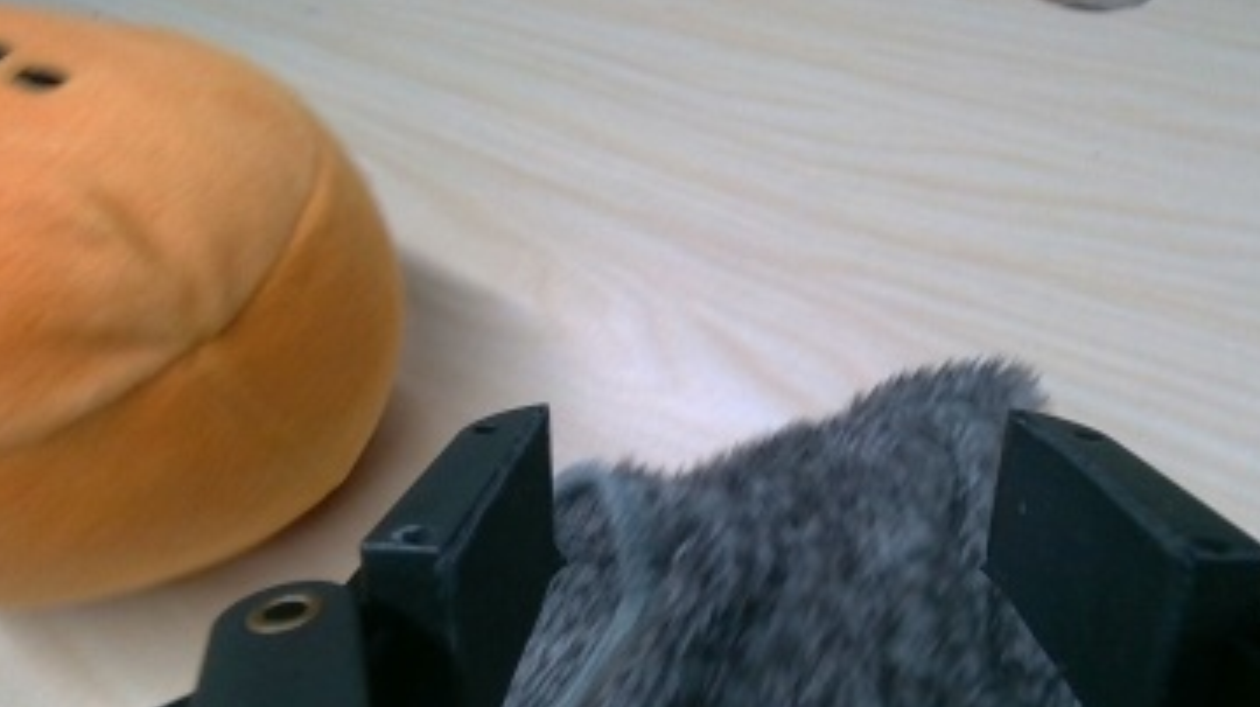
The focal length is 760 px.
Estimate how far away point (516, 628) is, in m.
0.081
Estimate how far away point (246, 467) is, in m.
0.142
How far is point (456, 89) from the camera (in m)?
0.312
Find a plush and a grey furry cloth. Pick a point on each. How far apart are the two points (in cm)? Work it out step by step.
Plush: pixel (183, 278), depth: about 12.4 cm
Grey furry cloth: pixel (785, 670), depth: about 11.8 cm
Gap in the image plane: about 11.6 cm
Depth gap = 12.4 - 11.8 = 0.6 cm
Distance = sqrt(gap in the image plane^2 + depth gap^2) = sqrt(11.6^2 + 0.6^2) = 11.6 cm
